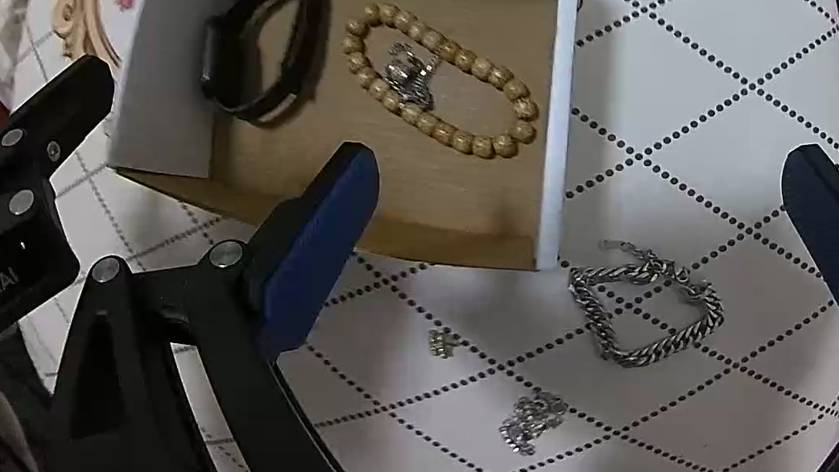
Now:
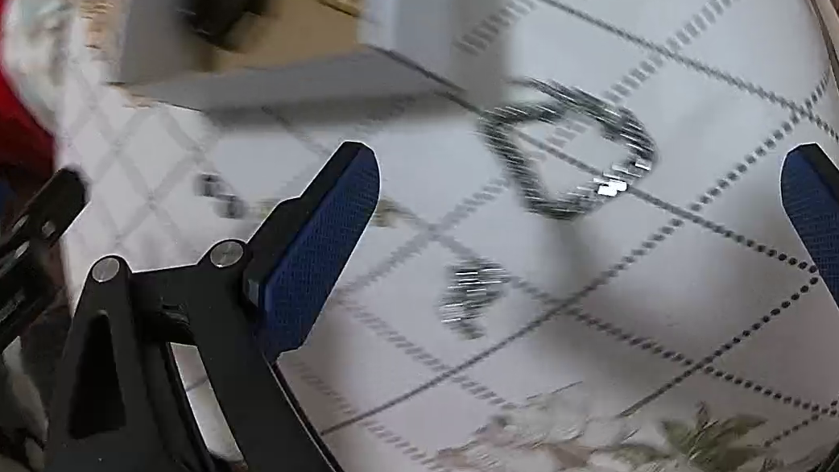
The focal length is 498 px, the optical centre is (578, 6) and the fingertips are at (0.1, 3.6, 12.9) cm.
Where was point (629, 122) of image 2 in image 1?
[704, 288]
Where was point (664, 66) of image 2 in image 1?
[743, 241]
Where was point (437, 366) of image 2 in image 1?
out of view
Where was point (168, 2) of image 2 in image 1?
[183, 60]
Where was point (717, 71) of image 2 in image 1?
[785, 250]
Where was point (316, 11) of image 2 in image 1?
[370, 109]
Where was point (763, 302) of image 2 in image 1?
[781, 430]
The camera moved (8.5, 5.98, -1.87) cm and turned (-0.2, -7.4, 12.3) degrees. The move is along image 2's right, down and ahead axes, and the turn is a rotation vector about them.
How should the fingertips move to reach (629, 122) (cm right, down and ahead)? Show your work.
Same point in image 1: (704, 288)
Lens distortion: too large to triangulate
Depth by eye ≈ 19.8 cm
Right of the camera = (x - centre x) × depth / focal length = (629 - 578) × 19.8 / 498 = 2.0 cm
Down from the camera = (y - centre y) × depth / focal length = (122 - 6) × 19.8 / 498 = 4.6 cm
Offset = (right, down, depth) - fingertips = (2.0, 4.6, 19.8) - (0.1, 3.6, 12.9) = (1.9, 1.0, 6.9) cm
Between the fingers? no
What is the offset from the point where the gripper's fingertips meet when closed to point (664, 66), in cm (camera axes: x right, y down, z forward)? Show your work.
Same point in image 1: (743, 241)
Lens distortion: too large to triangulate
Depth by eye ≈ 20.3 cm
Right of the camera = (x - centre x) × depth / focal length = (664 - 578) × 20.3 / 498 = 3.5 cm
Down from the camera = (y - centre y) × depth / focal length = (66 - 6) × 20.3 / 498 = 2.4 cm
Offset = (right, down, depth) - fingertips = (3.5, 2.4, 20.3) - (0.1, 3.6, 12.9) = (3.4, -1.2, 7.4) cm
Between the fingers? no
